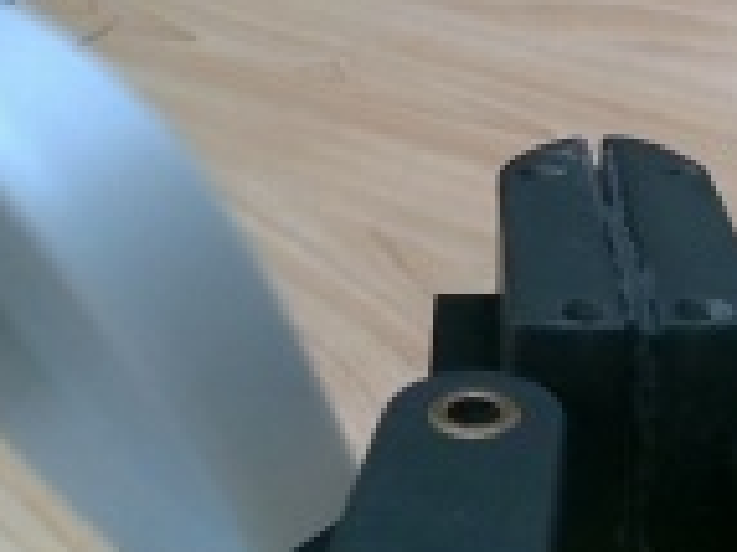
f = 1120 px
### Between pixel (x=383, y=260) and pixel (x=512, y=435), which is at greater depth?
pixel (x=383, y=260)

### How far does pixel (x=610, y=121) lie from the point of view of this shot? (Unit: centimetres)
33.5

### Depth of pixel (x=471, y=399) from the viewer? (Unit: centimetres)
7.5

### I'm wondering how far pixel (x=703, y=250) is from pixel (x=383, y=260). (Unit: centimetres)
23.9

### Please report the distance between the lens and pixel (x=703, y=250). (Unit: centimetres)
8.7

